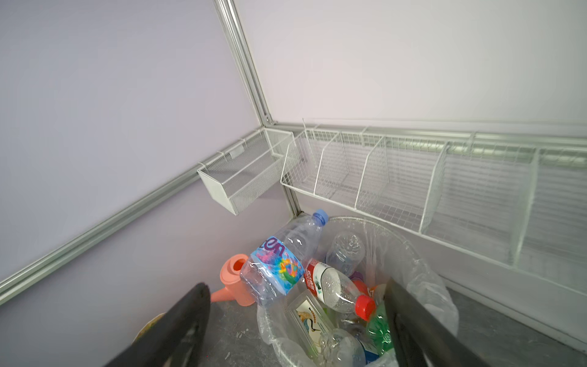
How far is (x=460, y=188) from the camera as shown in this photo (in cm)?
41.2

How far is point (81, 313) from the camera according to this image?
49.3 cm

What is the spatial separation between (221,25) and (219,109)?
0.716 ft

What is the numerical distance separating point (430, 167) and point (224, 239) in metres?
0.652

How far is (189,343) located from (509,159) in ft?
1.536

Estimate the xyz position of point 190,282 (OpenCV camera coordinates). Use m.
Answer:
(-0.345, 0.320, 0.668)

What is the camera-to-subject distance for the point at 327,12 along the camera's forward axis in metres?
0.409

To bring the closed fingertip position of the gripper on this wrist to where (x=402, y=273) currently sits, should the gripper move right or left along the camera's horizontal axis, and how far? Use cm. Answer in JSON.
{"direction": "right", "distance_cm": 18.7}

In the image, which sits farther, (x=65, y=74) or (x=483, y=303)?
(x=483, y=303)

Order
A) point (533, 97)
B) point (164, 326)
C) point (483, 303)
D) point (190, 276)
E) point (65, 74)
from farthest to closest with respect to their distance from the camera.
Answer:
point (190, 276), point (483, 303), point (65, 74), point (533, 97), point (164, 326)

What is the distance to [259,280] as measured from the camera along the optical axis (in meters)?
0.357

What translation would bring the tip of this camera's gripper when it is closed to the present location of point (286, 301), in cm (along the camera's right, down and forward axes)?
(-1.9, 17.5, 30.4)

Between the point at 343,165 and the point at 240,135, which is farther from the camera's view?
the point at 240,135

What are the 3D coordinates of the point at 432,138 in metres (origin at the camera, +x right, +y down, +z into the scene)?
(0.253, -0.066, 0.385)

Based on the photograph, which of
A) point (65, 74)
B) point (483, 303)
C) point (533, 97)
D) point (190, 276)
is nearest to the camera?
point (533, 97)

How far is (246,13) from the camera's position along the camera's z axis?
55.0 centimetres

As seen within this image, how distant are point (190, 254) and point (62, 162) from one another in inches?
14.70

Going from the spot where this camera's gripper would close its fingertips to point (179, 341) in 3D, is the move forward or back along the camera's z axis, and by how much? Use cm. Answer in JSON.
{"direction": "back", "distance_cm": 1.7}

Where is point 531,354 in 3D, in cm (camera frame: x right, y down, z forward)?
(46.4, 33.0, 40.6)

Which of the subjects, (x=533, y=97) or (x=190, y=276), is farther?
(x=190, y=276)

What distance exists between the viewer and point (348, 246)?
432 millimetres

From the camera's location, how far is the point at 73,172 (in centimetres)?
44.1

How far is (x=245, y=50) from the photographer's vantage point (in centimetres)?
61.6

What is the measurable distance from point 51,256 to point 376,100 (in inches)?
29.22

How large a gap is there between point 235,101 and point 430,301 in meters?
0.660

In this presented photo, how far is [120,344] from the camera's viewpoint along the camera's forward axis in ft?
1.839

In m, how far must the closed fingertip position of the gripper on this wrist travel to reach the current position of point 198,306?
0.041
